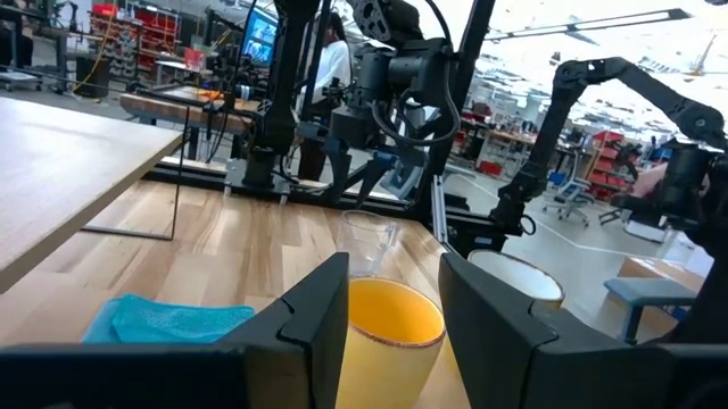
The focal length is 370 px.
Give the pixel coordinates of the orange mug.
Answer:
[391, 330]

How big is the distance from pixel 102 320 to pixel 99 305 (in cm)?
5.9

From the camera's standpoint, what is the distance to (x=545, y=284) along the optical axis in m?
0.367

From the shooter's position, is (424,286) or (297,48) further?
(297,48)

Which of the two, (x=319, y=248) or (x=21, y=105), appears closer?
(x=21, y=105)

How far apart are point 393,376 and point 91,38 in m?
4.849

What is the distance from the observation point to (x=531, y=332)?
0.062 meters

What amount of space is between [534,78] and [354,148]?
4.627 m

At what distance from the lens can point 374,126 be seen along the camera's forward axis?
507 mm

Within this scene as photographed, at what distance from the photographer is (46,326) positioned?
31.4 centimetres

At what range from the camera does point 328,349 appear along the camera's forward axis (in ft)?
0.235

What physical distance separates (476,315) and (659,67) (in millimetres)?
5173

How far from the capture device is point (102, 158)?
1.027ft

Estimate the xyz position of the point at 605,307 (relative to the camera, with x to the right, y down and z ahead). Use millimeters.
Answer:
(1653, 693, 2520)

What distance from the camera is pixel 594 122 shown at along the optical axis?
4.430 metres

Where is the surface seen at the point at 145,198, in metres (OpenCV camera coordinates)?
(-0.369, -0.015, 0.608)

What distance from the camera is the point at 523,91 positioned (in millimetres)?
4493

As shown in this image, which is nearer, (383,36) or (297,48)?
(383,36)
